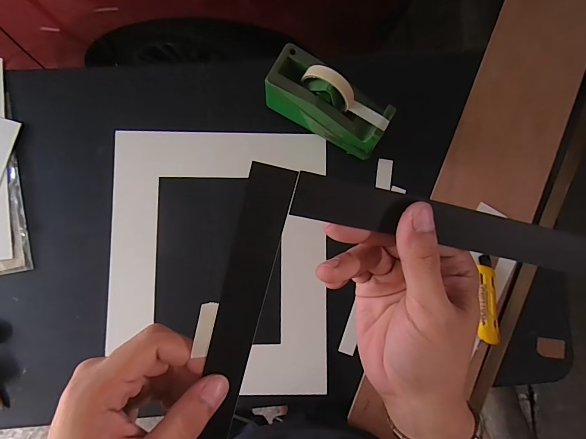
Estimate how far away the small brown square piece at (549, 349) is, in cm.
58.8
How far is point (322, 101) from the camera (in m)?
0.506
